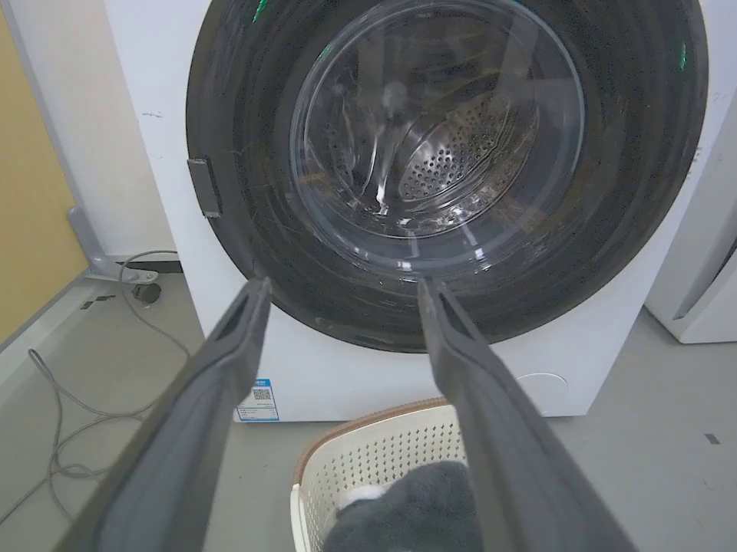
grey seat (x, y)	not found
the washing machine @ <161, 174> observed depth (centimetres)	39.3
